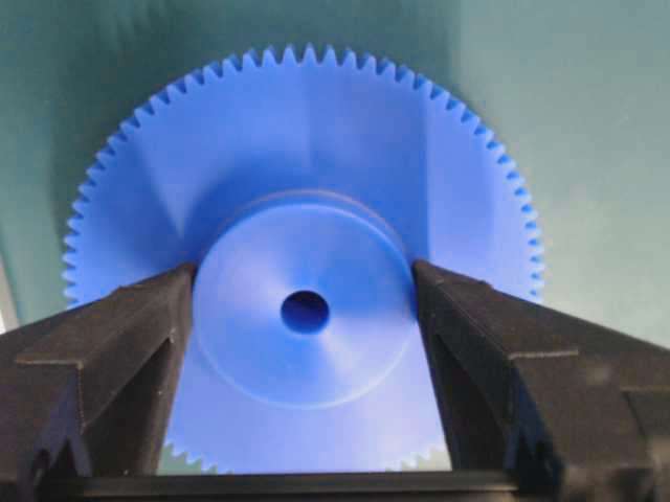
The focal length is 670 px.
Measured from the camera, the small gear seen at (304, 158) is 0.157m away.
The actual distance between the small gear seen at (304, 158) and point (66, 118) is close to 0.067m.
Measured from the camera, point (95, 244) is 0.162m away.
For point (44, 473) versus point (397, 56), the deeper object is point (397, 56).
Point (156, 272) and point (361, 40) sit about 0.077m from each other.
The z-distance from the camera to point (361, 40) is 0.167m.
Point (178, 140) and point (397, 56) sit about 0.059m from each other.
